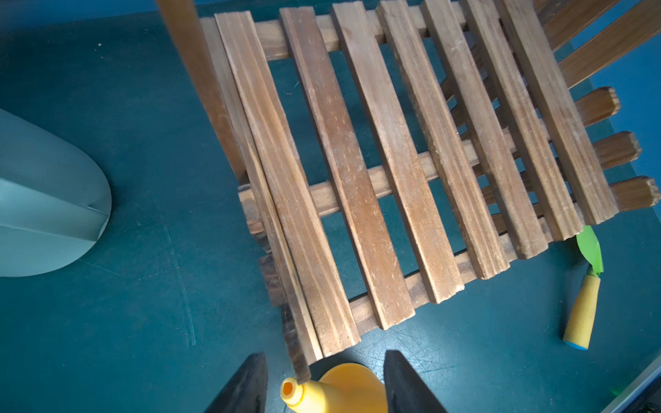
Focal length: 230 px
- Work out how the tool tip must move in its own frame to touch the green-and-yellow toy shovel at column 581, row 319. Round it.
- Right 37 centimetres, then down 18 centimetres, then forward 17 centimetres.
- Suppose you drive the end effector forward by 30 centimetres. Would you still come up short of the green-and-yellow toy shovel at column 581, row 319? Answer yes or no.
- No.
